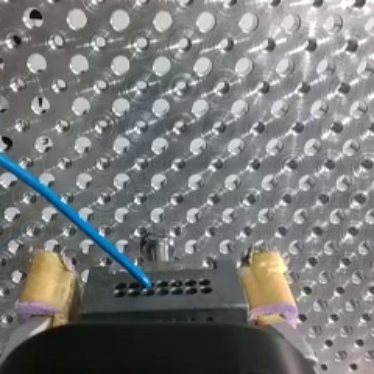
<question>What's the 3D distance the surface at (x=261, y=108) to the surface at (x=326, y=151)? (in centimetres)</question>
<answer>5.2 centimetres</answer>
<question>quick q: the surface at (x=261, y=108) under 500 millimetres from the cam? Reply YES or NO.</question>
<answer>YES</answer>
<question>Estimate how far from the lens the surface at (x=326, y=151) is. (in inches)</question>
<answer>11.9 inches</answer>
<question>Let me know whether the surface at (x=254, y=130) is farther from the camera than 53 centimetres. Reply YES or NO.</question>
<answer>NO</answer>
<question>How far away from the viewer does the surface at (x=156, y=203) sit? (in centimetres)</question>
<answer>30.2 centimetres</answer>
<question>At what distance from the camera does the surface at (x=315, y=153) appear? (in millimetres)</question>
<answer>303 millimetres</answer>
